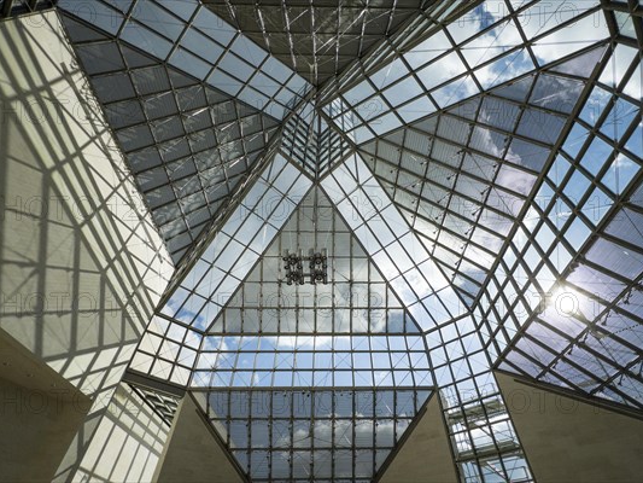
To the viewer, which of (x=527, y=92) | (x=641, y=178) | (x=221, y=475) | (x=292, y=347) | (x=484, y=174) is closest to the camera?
(x=641, y=178)

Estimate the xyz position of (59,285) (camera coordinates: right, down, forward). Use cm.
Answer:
(-1199, 202, 2424)

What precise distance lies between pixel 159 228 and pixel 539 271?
23.8 meters

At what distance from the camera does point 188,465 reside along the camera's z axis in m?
35.1

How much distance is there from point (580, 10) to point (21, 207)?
23.4m

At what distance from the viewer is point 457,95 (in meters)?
26.8

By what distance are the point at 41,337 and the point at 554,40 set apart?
83.1ft

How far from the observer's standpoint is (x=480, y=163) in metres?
28.7

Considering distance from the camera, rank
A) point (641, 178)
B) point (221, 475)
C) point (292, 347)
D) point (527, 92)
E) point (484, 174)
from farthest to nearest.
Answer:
1. point (292, 347)
2. point (221, 475)
3. point (484, 174)
4. point (527, 92)
5. point (641, 178)

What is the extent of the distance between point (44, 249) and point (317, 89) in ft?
58.0

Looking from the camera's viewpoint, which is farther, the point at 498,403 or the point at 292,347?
the point at 292,347

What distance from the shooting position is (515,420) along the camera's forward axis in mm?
33826

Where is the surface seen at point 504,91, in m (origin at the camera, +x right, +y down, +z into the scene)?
(8.79, -7.20, 24.77)

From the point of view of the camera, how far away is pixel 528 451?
3257cm

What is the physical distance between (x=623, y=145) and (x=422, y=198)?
49.7 feet

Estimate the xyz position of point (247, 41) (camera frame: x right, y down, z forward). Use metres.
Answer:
(-3.90, -10.60, 27.82)

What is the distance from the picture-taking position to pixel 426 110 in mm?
28683

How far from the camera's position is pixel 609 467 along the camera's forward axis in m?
29.7

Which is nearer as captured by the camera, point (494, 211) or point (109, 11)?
point (109, 11)

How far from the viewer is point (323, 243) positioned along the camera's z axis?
42478mm

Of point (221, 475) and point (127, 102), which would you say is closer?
point (127, 102)

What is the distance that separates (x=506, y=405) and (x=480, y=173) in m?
16.3

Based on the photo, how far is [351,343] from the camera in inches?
1690
